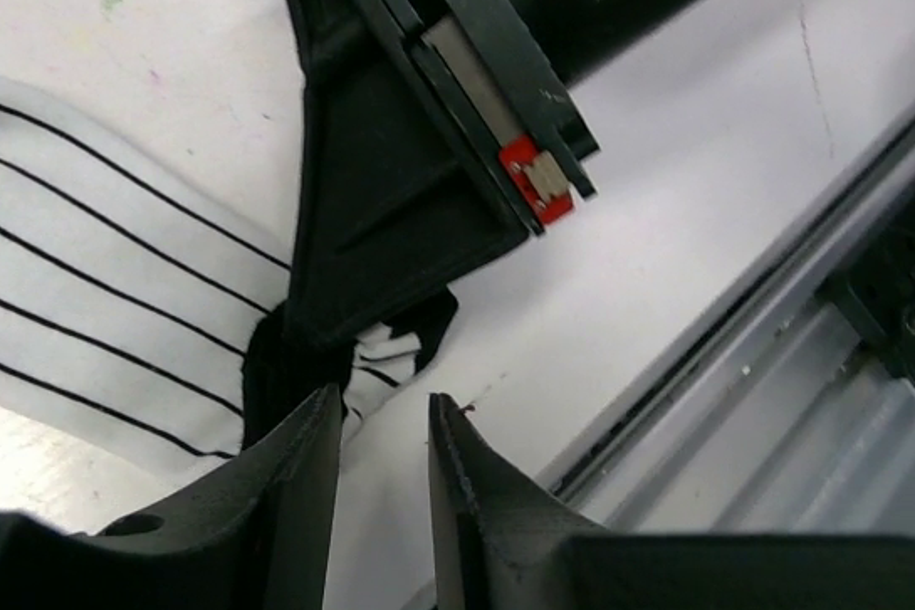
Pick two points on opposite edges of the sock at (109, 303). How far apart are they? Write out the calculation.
Real size ≈ 8.4 cm
Endpoints: (42, 421), (179, 182)
Size in pixels = sqrt((179 - 42)^2 + (421 - 182)^2) = 275 px
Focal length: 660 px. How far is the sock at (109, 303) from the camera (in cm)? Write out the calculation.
Distance = focal length * real size / size in pixels = 660 * 8.4 / 275 = 20.2 cm
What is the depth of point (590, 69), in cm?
15.7
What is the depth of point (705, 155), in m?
0.290
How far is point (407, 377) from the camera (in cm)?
21.6
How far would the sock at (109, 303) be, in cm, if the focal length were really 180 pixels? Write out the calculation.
Distance = focal length * real size / size in pixels = 180 * 8.4 / 275 = 5.5 cm
